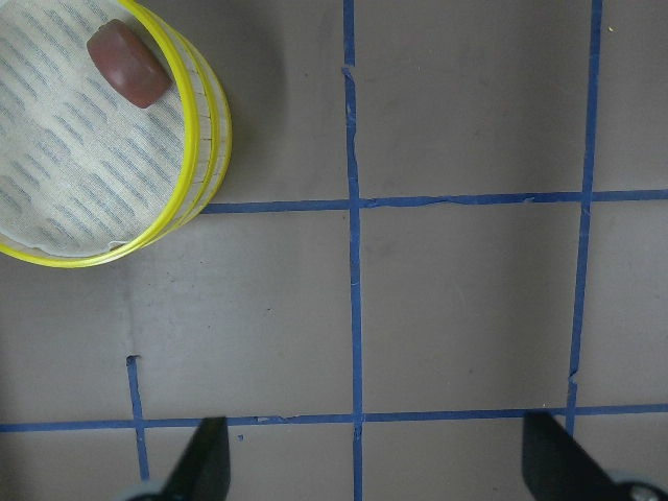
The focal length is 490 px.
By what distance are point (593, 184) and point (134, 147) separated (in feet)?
1.423

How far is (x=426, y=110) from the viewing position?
0.474 meters

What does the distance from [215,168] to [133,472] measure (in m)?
0.368

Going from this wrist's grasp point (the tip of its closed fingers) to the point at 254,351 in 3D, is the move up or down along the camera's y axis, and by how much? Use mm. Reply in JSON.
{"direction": "down", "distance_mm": 51}

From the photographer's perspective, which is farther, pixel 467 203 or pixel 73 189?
pixel 467 203

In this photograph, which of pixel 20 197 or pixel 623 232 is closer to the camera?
pixel 20 197

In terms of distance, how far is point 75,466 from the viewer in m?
0.552

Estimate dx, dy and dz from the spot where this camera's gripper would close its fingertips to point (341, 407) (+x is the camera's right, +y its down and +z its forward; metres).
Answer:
(-0.006, 0.115, 0.375)

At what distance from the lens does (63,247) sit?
0.404m

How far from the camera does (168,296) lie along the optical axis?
51.2 centimetres

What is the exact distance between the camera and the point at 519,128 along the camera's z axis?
47.7 centimetres

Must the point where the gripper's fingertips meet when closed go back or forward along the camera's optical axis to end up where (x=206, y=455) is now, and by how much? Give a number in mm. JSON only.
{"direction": "back", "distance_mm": 38}

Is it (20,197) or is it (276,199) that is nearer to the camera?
(20,197)

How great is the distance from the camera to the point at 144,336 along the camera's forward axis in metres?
0.521

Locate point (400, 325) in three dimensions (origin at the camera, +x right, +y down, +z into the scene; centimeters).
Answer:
(6.8, 7.9, 51.7)

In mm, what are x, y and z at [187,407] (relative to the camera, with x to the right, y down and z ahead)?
(-165, 174, 537)

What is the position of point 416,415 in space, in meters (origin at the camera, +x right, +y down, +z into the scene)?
(0.089, 0.183, 0.537)

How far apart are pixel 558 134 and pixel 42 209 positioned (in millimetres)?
479

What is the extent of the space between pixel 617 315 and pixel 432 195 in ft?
0.779

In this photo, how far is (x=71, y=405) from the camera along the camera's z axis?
537 mm

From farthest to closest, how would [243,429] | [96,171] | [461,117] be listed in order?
[243,429] → [461,117] → [96,171]

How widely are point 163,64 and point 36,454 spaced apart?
1.521 ft

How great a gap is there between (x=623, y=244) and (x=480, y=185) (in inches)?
6.40

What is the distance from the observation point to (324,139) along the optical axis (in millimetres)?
480

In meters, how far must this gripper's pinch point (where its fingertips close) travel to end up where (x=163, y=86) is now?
0.324

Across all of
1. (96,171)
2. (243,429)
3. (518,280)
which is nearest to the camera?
(96,171)

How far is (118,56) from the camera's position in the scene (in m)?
0.359
